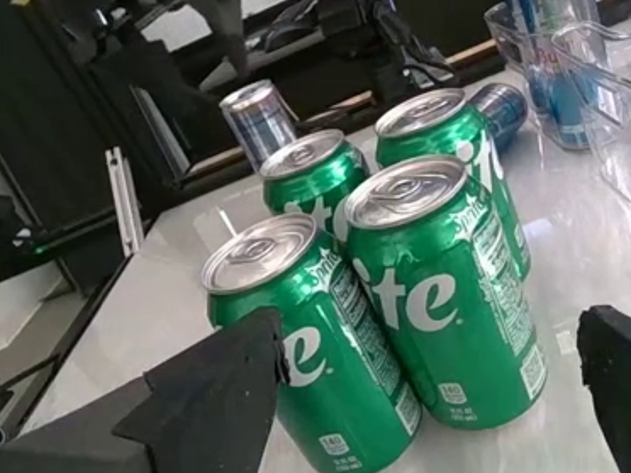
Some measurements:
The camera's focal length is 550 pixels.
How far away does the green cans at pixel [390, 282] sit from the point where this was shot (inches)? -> 8.4 in
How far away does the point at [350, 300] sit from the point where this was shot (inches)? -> 9.1 in
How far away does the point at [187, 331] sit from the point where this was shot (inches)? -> 19.1 in
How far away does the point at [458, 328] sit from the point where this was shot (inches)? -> 8.7 in
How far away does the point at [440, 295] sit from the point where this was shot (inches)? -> 8.4 in
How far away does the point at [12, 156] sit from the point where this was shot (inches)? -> 113.4 in
